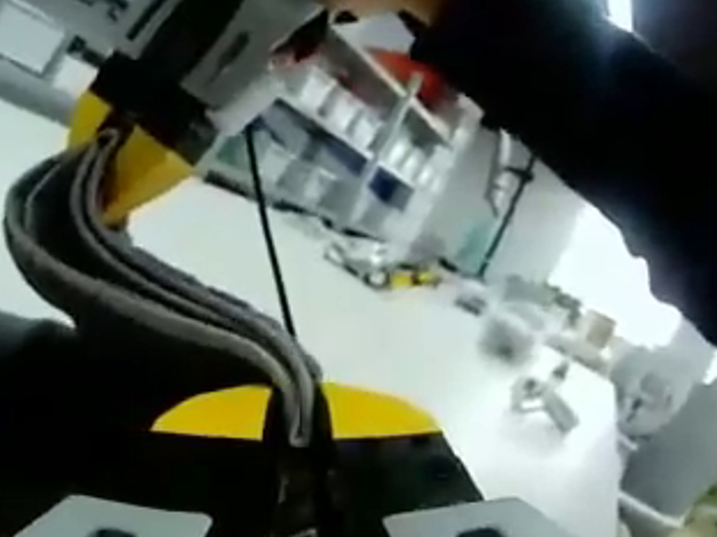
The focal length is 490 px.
### How far does point x=420, y=171 lie from the point of view of this shot, in metres? No need to be exact. Number only.
4.6

### At what distance from the camera does point x=388, y=47 appear, in metres? No need to be exact. Number only.
4.4

### What's the range from the camera to point x=224, y=220, in metres? No need to be exact. Number only.
1.0

### In this picture, how far from the camera is point x=307, y=201, in metres? No need to be exact. Number only.
3.6

### distance camera point x=411, y=427
(Unit: metres) No need to be exact. Number only.
0.1

### Is the towel seen at x=155, y=298 nearer the camera than point x=628, y=457 is?
Yes.

